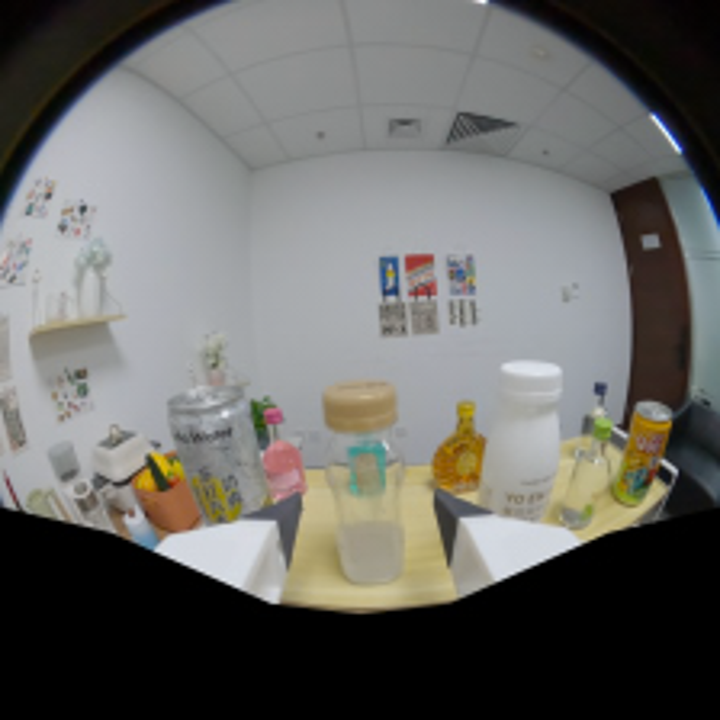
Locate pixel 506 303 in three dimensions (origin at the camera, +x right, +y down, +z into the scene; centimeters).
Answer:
(107.8, -43.1, 184.8)

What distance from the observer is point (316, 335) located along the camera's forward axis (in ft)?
6.488

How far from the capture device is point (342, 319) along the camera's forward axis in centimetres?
194.8

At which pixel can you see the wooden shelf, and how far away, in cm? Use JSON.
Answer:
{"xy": [422, 554], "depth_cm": 17.8}

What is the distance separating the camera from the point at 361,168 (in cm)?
175.3

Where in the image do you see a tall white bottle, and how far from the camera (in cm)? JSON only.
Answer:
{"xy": [528, 441], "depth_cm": 12.8}

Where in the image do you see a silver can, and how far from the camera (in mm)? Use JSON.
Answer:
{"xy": [210, 458], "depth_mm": 133}

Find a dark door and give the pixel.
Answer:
[663,306]

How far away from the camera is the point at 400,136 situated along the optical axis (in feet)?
4.984

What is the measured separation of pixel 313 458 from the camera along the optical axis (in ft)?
6.882

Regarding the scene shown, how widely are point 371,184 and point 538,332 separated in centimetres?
169.4

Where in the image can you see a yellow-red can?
(644, 454)

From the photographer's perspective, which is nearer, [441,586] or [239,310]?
[441,586]

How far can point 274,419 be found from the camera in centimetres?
26.3

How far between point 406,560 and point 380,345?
181.0 cm

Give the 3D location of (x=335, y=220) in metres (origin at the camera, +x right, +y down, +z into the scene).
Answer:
(-0.174, -1.019, 1.834)

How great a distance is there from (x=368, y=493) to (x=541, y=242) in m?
2.387

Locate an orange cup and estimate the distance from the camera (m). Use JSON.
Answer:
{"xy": [162, 503], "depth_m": 0.498}

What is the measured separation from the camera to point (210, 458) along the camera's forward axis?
13.3 centimetres

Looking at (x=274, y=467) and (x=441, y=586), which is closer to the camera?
(x=441, y=586)

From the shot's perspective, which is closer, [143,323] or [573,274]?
[143,323]

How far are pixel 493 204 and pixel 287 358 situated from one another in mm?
1978

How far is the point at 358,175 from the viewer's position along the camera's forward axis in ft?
5.785
